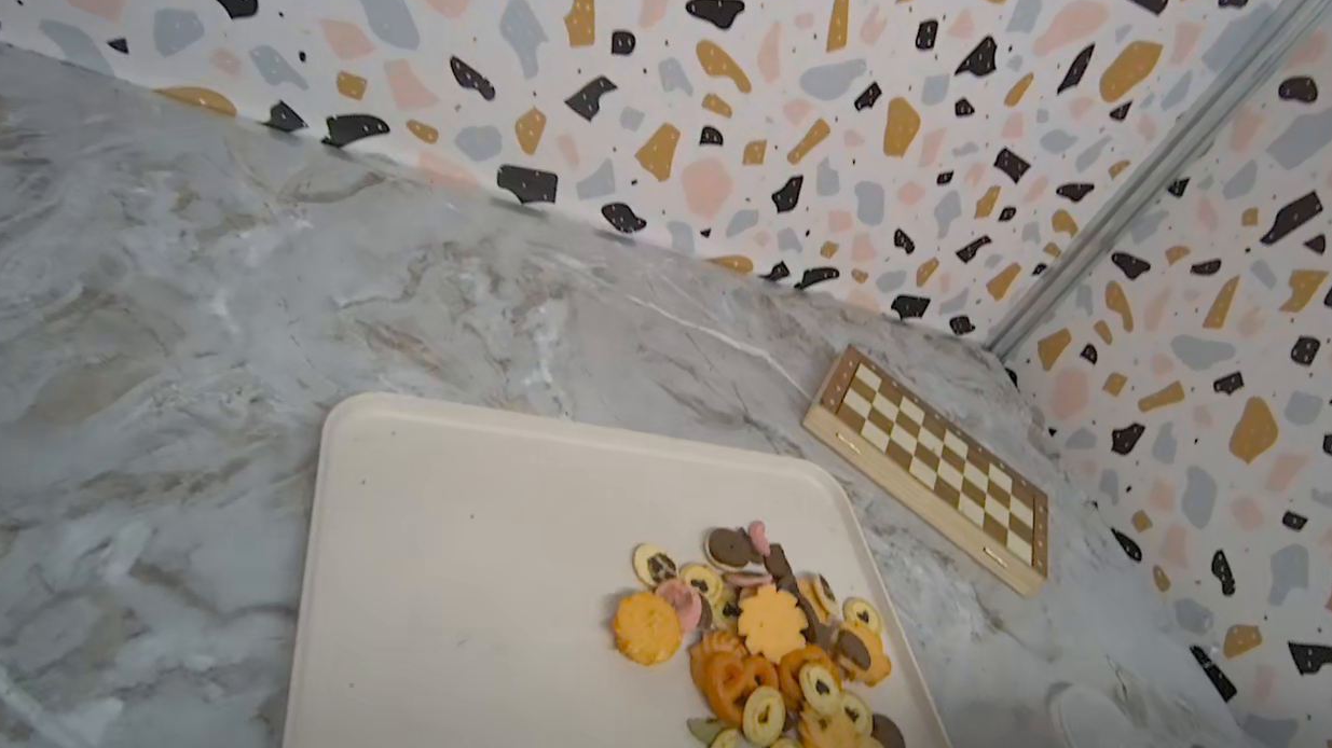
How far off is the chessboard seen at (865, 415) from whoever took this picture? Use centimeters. around 63.6cm
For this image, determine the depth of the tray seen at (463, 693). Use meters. around 0.350m
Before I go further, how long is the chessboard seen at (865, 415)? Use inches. around 9.5in
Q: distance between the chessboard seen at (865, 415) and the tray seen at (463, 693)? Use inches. around 15.9in
